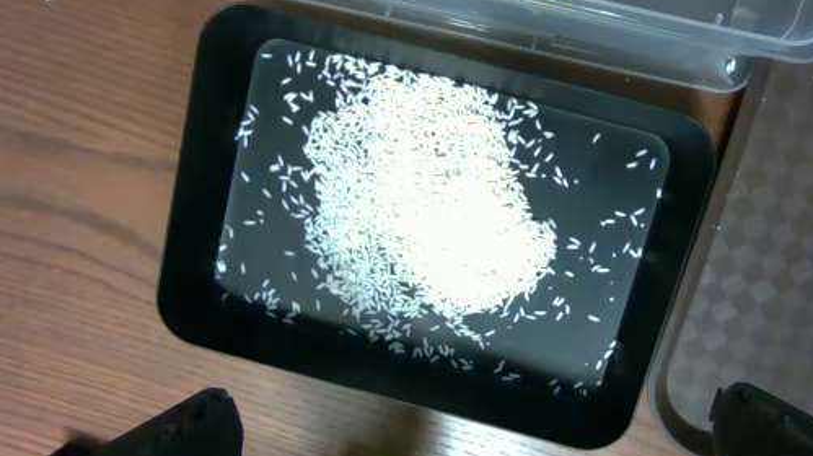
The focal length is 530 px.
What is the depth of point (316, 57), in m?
0.304
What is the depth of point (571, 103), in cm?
29.8
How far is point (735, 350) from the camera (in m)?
0.314
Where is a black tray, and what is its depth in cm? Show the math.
Pixel: (582, 419)
Endpoints: (179, 162), (673, 291)
Span in the image = √((673 - 179)² + (291 - 162)²) = 511 px
Actual span ≈ 28.2 cm
Distance = focal length · actual span / span in the image = 530 · 28.2 / 511 = 29.2 cm
